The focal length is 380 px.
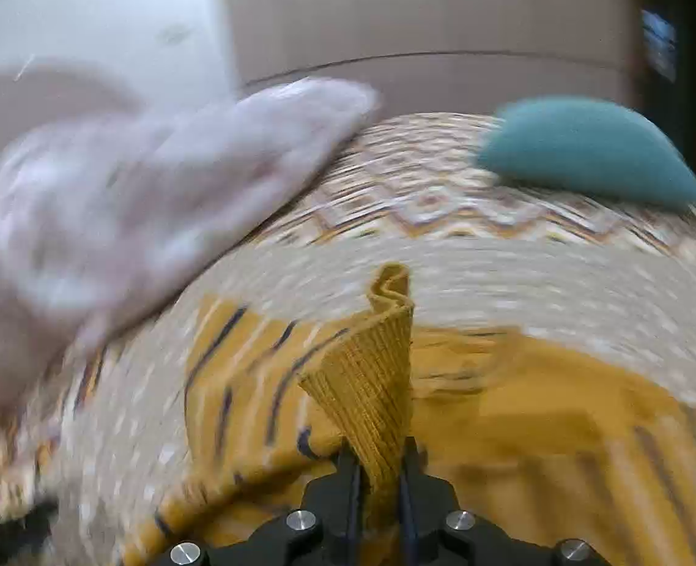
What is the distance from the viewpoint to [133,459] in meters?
0.26

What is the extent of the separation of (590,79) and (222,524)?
2140 mm

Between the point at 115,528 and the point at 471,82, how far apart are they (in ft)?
6.82

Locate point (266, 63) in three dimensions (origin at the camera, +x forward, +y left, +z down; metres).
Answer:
(1.961, 0.498, -1.335)

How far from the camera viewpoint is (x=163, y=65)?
5.060 ft

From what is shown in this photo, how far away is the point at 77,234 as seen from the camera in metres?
0.40

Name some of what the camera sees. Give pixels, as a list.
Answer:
- sweater (374,379)

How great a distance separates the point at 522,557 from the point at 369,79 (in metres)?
2.15

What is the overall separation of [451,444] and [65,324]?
502mm

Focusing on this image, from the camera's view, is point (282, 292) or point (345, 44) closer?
point (282, 292)

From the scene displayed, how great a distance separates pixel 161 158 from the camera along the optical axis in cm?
48.3

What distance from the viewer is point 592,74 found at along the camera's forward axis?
1.39m

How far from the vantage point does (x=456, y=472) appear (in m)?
0.20

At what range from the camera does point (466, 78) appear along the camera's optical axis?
5.487 ft

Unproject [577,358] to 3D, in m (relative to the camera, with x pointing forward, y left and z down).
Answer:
(0.249, -0.178, 0.052)

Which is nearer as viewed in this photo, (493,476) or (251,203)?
(493,476)

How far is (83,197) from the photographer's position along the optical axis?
407mm

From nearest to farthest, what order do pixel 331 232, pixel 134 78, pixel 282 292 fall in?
1. pixel 282 292
2. pixel 331 232
3. pixel 134 78
